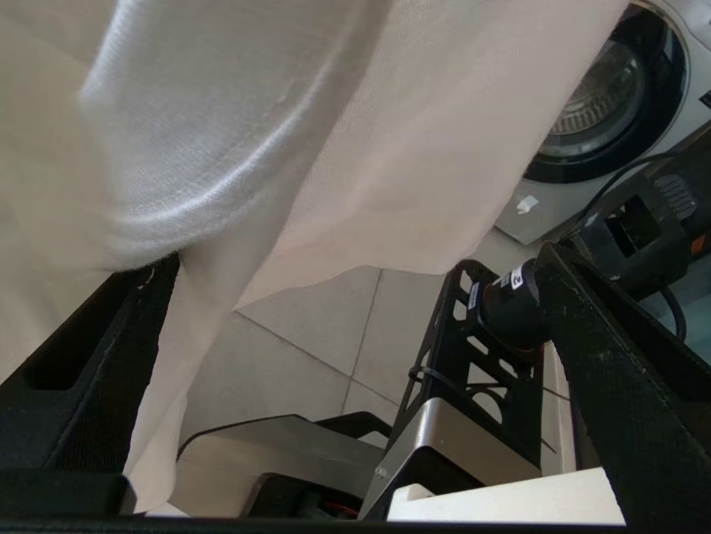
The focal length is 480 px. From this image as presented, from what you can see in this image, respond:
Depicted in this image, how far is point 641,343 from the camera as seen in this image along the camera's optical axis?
0.10 m

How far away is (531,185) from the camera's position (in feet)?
4.87

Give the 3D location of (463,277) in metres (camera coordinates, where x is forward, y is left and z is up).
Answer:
(0.620, -0.134, -0.013)

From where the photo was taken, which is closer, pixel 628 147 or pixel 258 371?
pixel 258 371

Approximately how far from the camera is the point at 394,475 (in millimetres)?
407

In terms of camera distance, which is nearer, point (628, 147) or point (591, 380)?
point (591, 380)

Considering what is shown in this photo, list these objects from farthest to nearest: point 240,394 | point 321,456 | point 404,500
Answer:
point 240,394, point 321,456, point 404,500

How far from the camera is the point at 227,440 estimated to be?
1.789 ft

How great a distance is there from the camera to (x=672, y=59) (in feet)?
3.95

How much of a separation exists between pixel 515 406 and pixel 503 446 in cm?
7.0

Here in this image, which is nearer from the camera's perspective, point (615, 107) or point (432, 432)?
point (432, 432)

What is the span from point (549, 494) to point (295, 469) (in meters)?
0.37

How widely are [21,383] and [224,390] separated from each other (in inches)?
32.31

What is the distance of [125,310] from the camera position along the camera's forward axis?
9.3 cm

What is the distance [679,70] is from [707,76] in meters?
0.06

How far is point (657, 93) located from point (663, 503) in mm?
1442

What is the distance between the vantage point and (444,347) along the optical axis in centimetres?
50.3

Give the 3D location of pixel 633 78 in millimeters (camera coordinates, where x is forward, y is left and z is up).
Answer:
(1288, -706, 479)

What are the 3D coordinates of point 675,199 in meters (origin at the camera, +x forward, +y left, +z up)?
(0.364, -0.228, 0.049)

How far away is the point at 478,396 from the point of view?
1.736ft

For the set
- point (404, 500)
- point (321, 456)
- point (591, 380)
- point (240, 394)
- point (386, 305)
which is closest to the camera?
point (591, 380)

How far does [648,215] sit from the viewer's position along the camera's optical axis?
0.38 m

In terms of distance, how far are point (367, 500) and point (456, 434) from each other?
0.10m
